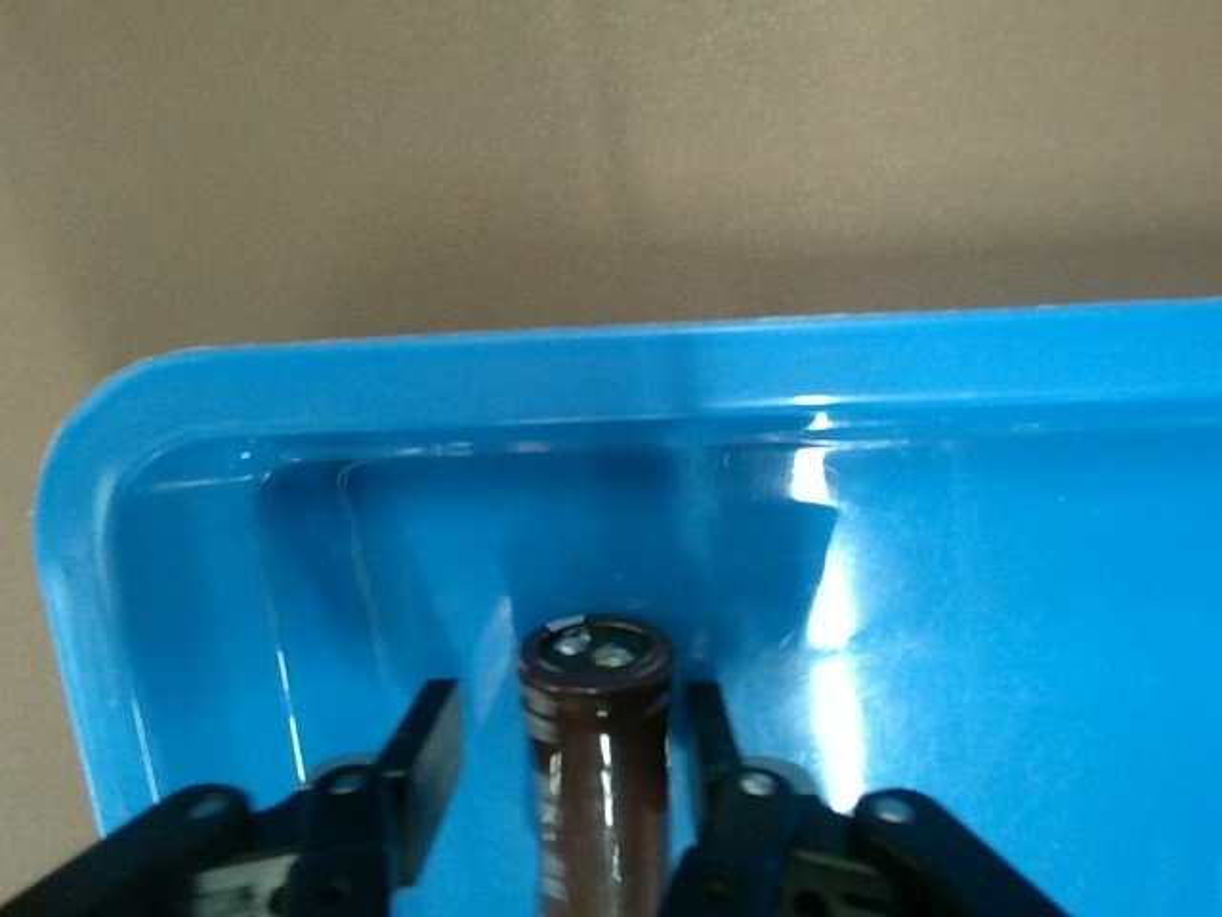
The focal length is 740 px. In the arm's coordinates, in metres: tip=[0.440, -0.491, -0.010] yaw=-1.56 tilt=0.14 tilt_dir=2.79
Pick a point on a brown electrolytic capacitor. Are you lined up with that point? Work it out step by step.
Brown electrolytic capacitor: pixel (594, 746)
Where the gripper would land: (570, 746)
Error right in the picture ≈ 0.009 m
Error up in the picture ≈ 0.021 m
Picture right, in the arm's axes = (cos(yaw), sin(yaw)) = (cos(-1.56), sin(-1.56)) = (0.011, -1.000)
Picture up, in the arm's axes = (-sin(yaw), cos(yaw)) = (1.000, 0.011)
Move = error right × picture right + error up × picture up = 0.009 × (0.011, -1.000) + 0.021 × (1.000, 0.011) = (0.021, -0.009) m
New position = tip + move = (0.440, -0.491) + (0.021, -0.009) = (0.461, -0.500) m
Length of the move = √(0.021² + (-0.009)²) = 0.023 m
Lined up (within 0.02 m)? 0.023 ≥ 0.02, so no
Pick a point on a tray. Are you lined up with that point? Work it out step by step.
Tray: pixel (174, 574)
Where the gripper would land: (570, 746)
Error right in the picture ≈ -0.067 m
Error up in the picture ≈ 0.050 m
Picture right, in the arm's axes = (cos(yaw), sin(yaw)) = (cos(-1.56), sin(-1.56)) = (0.011, -1.000)
Picture up, in the arm's axes = (-sin(yaw), cos(yaw)) = (1.000, 0.011)
Move = error right × picture right + error up × picture up = -0.067 × (0.011, -1.000) + 0.050 × (1.000, 0.011) = (0.049, 0.068) m
New position = tip + move = (0.440, -0.491) + (0.049, 0.068) = (0.489, -0.423) m
Length of the move = √(0.049² + 0.068²) = 0.084 m
Lined up (within 0.02 m)? 0.084 ≥ 0.02, so no
